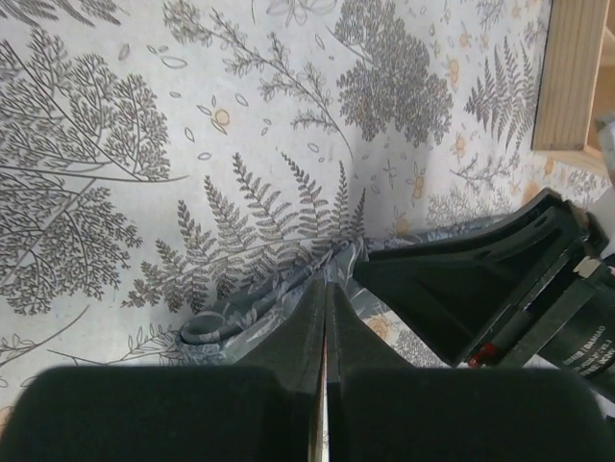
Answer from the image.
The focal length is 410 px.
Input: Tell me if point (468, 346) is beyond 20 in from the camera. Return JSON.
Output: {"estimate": false}
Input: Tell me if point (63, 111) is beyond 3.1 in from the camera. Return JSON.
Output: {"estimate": true}
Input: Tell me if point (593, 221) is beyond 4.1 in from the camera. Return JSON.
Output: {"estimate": true}
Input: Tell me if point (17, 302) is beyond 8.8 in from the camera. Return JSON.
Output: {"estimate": false}
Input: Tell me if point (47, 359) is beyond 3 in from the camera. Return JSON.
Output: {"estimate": true}
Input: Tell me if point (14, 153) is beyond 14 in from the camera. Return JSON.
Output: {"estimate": false}
